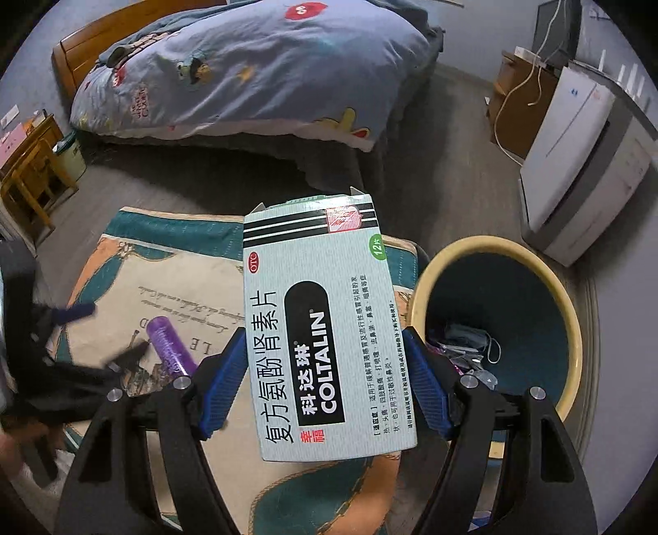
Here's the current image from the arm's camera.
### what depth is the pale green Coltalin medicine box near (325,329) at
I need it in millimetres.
103 mm

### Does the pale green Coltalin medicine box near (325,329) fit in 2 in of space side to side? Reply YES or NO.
NO

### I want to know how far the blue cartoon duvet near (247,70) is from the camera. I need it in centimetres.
34.1 cm

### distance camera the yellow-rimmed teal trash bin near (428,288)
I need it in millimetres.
231 mm

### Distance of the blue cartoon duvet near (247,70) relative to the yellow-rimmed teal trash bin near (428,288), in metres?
0.467 m

